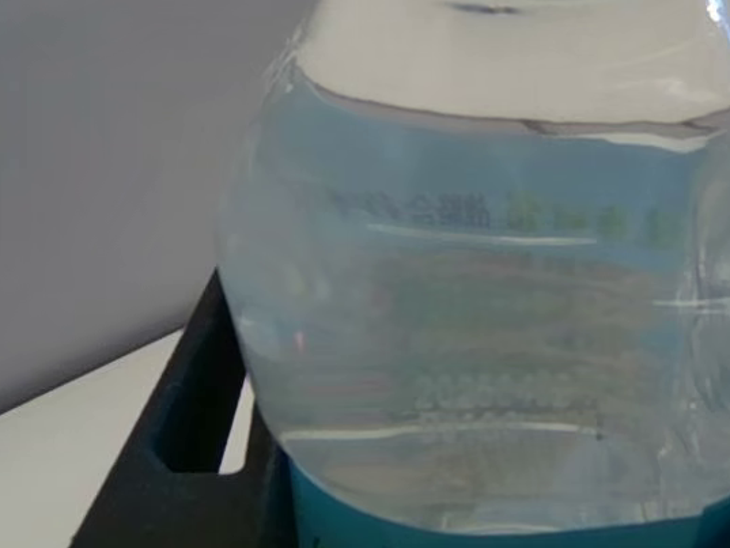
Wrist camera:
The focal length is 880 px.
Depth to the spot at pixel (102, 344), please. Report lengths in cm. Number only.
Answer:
25.0
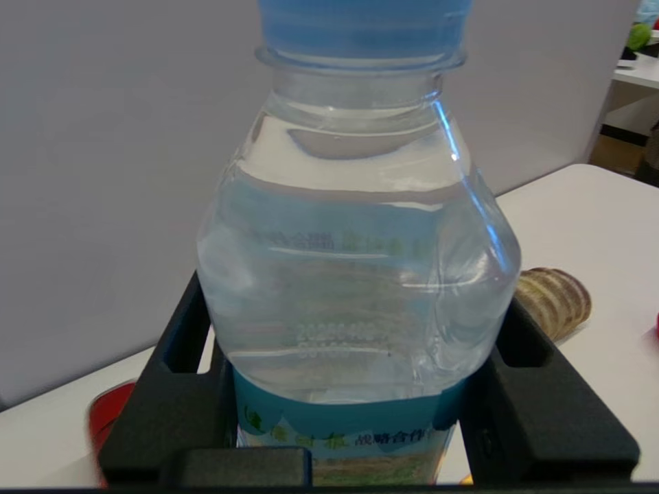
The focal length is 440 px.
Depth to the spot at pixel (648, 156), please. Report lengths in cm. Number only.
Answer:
165.0
